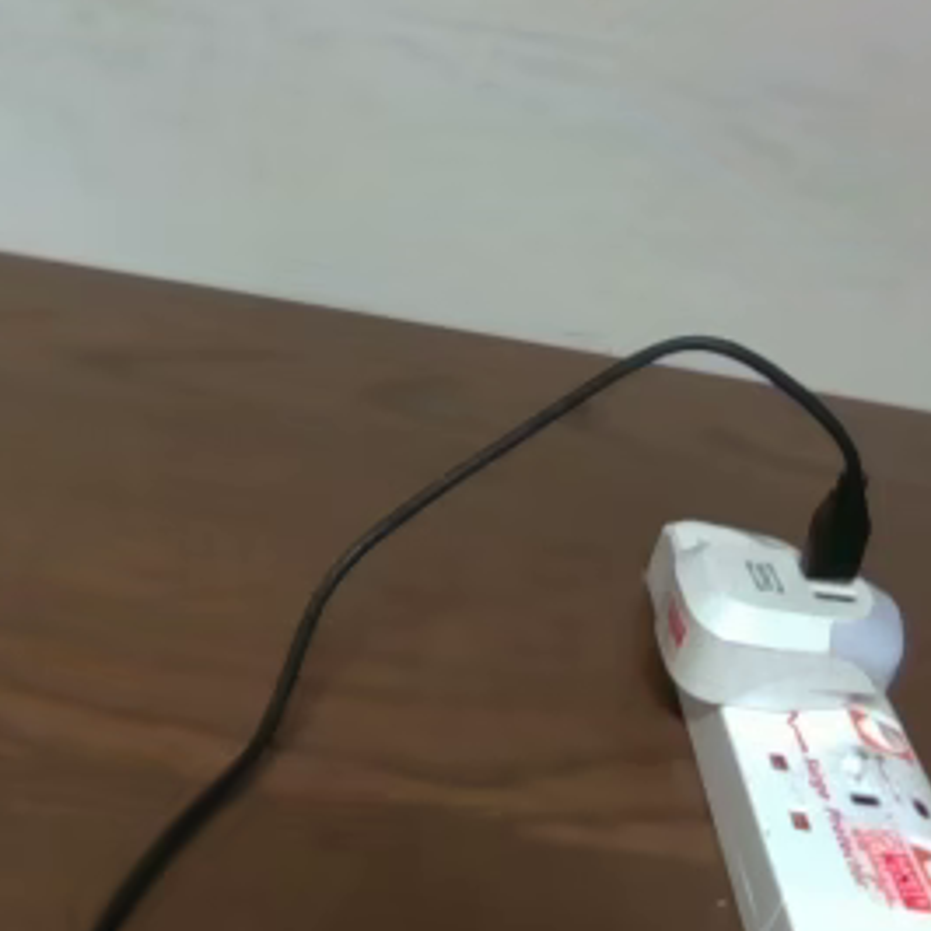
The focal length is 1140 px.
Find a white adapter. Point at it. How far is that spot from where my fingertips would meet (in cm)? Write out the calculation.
Where the fingertips would meet: at (375, 905), depth ≈ 9.5 cm
White adapter: at (782, 645), depth ≈ 33.6 cm
Ahead = object depth − fingertip depth = 33.6 − 9.5 = 24.1 cm
Right of the fingertips ≈ 12.0 cm
Down from the fingertips ≈ 1.2 cm
Total distance = √(ahead² + right² + down²) = √(24.1² + 12.0² + 1.2²) = 26.9 cm
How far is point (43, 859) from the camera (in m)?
0.29
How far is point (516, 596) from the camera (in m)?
0.42
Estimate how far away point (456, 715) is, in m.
0.36
